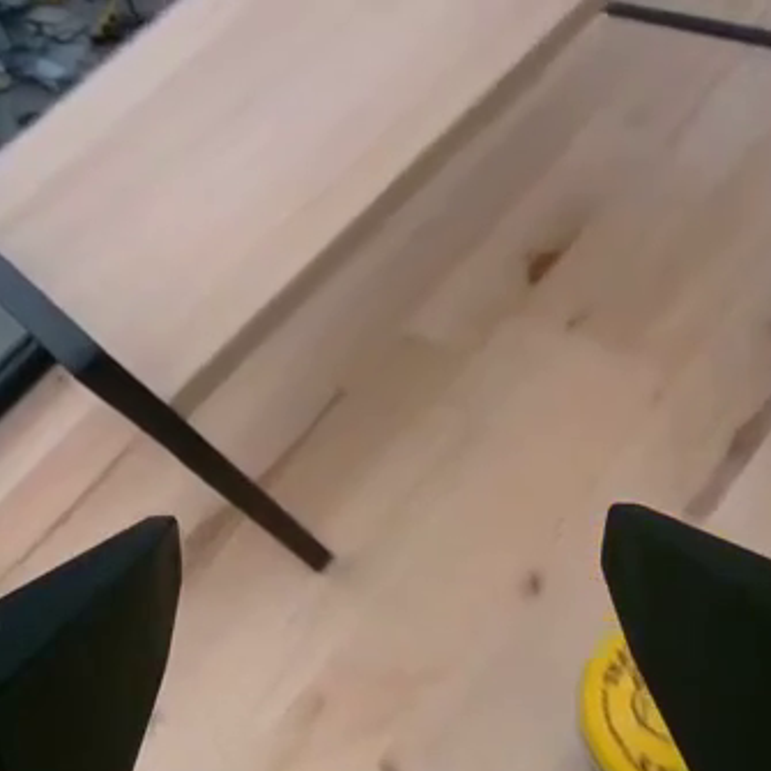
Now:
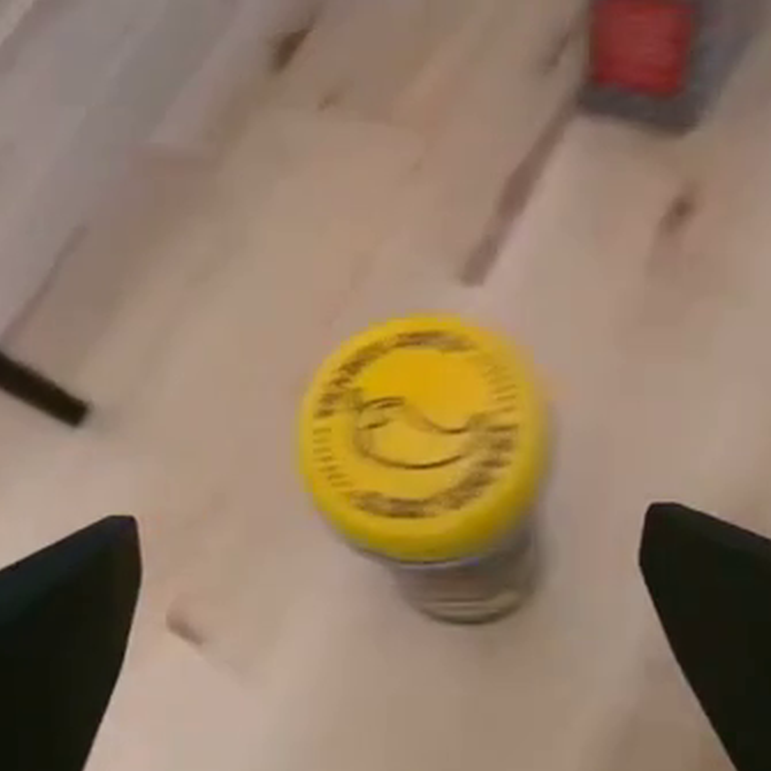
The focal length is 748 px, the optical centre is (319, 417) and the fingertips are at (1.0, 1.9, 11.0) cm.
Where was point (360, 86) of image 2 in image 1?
[605, 314]
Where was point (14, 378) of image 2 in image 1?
[267, 514]
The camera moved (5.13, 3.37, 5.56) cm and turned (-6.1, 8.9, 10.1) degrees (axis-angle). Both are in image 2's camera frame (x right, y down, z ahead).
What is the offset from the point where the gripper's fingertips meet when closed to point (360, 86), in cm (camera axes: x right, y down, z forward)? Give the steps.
In image 1: (605, 314)
Lens distortion: small
Corrected for the turn = (605, 314) rotated by (6.1, -8.9, -10.1) degrees = (455, 200)
Disparity in y = 200 - 86 = 114 px
Pixels from centre = 200 - 417 = -217 px
Depth = (focal length · move down - pixels from centre · move ahead) / disparity = (748 · 3.37 - (-217) · 5.56) / 114 = (2520.76 - (-1206.52)) / 114 = 3727.28 / 114 = 32.7 cm
Right of the camera = (x - centre x) · depth / focal length = (360 - 319) · 32.7 / 748 = 1.8 cm
Down from the camera = (y - centre y) · depth / focal length = (86 - 417) · 32.7 / 748 = -14.5 cm
Offset = (right, down, depth) - fingertips = (1.8, -14.5, 32.7) - (1.0, 1.9, 11.0) = (0.8, -16.4, 21.7) cm
Between the fingers? no
